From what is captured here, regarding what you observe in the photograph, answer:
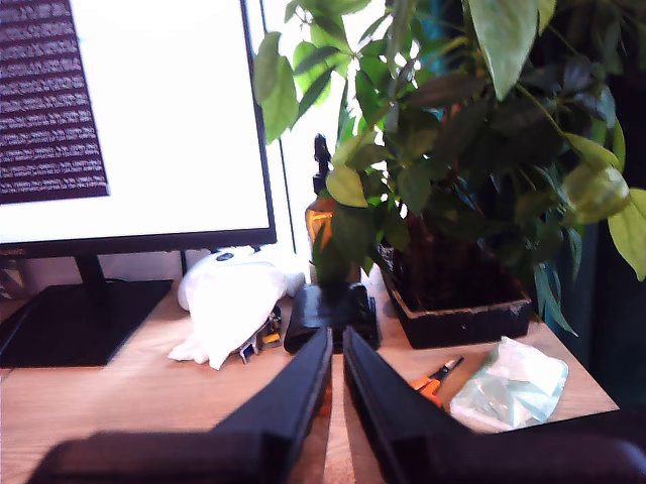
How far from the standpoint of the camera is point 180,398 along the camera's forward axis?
0.418 m

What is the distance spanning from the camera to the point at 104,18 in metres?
0.400

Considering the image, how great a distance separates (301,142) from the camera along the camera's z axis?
56.1 cm

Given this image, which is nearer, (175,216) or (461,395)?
(461,395)

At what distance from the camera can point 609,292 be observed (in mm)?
583

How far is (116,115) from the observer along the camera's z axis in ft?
1.391

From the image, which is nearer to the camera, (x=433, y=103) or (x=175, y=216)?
(x=433, y=103)

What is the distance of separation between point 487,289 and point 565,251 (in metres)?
0.110

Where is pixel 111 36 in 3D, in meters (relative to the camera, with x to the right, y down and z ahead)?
(-0.190, -0.180, 0.404)

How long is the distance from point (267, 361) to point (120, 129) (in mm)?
263

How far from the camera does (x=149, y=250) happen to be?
18.34 inches

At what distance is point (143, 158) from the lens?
435 millimetres

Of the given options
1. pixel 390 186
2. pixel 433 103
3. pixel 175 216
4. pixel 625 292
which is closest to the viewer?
pixel 433 103

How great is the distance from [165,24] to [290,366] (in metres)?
0.387

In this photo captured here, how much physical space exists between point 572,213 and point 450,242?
138mm

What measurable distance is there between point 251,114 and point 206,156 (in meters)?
0.059

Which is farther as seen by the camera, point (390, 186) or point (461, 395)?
point (390, 186)

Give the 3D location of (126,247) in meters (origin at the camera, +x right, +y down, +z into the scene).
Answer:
(-0.204, 0.006, 0.466)

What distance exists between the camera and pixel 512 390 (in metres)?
0.341

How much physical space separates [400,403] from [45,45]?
0.468 m

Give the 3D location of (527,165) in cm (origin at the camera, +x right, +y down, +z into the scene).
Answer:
(17.9, -6.9, 41.7)

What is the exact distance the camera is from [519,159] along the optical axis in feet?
1.331

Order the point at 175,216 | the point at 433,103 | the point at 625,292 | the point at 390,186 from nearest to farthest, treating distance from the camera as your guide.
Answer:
the point at 433,103
the point at 390,186
the point at 175,216
the point at 625,292
